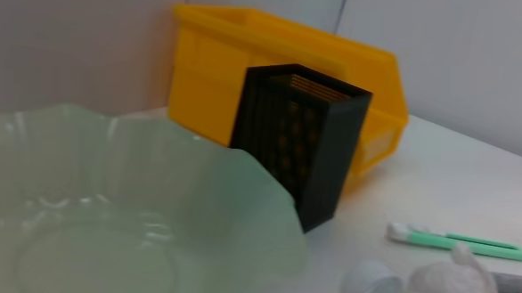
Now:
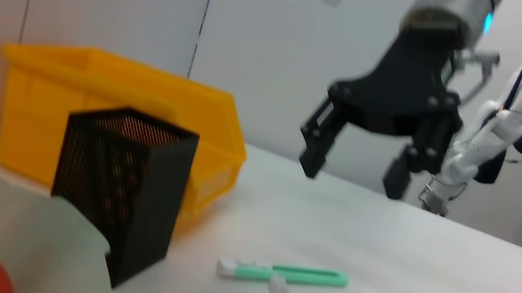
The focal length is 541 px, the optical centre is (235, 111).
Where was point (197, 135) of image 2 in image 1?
[369, 93]
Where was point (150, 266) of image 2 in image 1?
[319, 224]
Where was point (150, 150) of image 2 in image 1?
[331, 106]
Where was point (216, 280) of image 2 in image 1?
[387, 244]
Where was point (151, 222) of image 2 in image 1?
[325, 180]
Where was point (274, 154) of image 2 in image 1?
[427, 120]
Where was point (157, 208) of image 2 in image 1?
[331, 167]
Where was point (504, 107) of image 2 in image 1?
out of view
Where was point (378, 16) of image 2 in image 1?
out of view
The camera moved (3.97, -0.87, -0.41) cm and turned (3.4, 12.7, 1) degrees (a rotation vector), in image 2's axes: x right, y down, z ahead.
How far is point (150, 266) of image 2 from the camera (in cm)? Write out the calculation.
Same point in image 1: (319, 224)
Lens distortion: small
Without the rotation = (319, 224) rotated by (-3.4, -12.7, -1) degrees = (201, 256)
Parallax in x = 201 - 150 = 51 px
Pixels from centre = 201 - 235 = -34 px
Depth = (focal length * move right - pixels from centre * move ahead) / parallax = (541 * 3.97 - (-34) * (-0.41)) / 51 = (2147.77 - 13.94) / 51 = 2133.83 / 51 = 41.8 cm
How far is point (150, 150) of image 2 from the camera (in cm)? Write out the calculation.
Same point in image 1: (331, 106)
Lens distortion: small
Without the rotation = (331, 106) rotated by (-3.4, -12.7, -1) degrees = (210, 137)
Parallax in x = 210 - 150 = 60 px
Pixels from centre = 210 - 235 = -25 px
Depth = (focal length * move right - pixels from centre * move ahead) / parallax = (541 * 3.97 - (-25) * (-0.41)) / 60 = (2147.77 - 10.25) / 60 = 2137.52 / 60 = 35.6 cm
